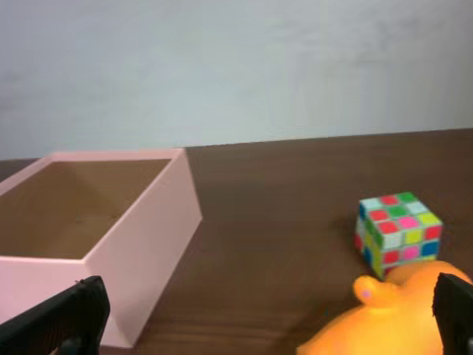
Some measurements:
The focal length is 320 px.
**To shove the orange toy located at (386,326) toward the middle of the image, which side of it do you press on, right or left?
1: left 2: right**
2

**If you stood in front of the camera facing into its lens, which hand would be on the side of the orange toy located at (386,326): left or right?
1: right 2: left**
2

